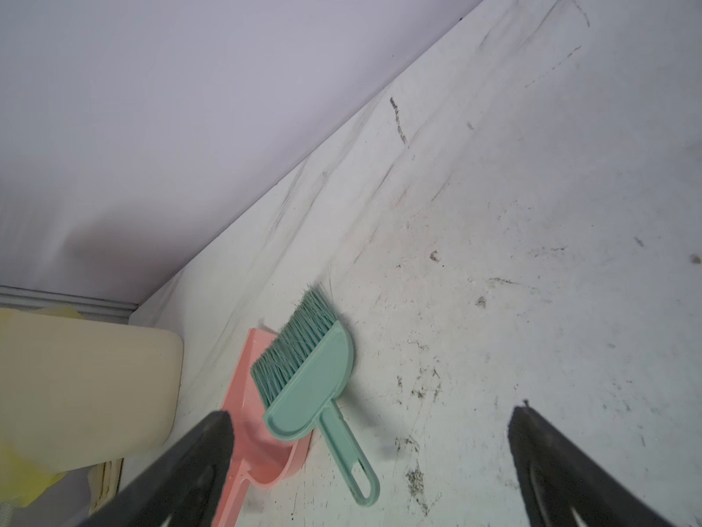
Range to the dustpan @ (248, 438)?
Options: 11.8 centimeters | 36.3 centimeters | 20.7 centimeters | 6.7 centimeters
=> 36.3 centimeters
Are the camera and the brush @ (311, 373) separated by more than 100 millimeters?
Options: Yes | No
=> Yes
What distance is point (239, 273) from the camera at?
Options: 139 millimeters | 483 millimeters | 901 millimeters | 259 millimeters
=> 483 millimeters
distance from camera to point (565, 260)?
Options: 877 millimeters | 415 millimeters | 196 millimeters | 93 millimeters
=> 196 millimeters
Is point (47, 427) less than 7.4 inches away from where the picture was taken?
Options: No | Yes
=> No
